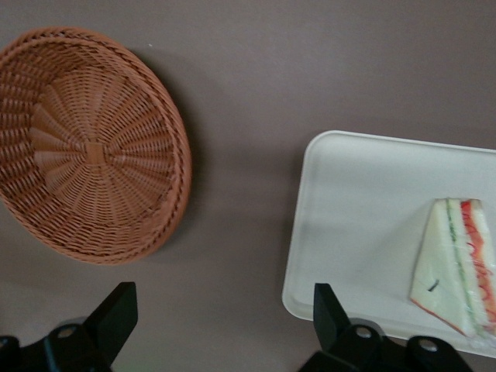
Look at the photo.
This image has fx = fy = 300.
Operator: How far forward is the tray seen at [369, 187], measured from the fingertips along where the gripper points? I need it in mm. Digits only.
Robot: 209
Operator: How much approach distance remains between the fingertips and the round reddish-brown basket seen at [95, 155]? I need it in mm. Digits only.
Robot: 256
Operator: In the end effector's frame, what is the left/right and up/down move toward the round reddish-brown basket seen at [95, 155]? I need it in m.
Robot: left: 0.196 / up: 0.058
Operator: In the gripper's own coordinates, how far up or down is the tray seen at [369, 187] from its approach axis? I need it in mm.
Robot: up: 21
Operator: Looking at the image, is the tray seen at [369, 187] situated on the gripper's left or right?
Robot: right
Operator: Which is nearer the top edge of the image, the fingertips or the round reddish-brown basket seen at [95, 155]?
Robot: the round reddish-brown basket seen at [95, 155]
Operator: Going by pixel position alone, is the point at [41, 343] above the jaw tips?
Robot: no
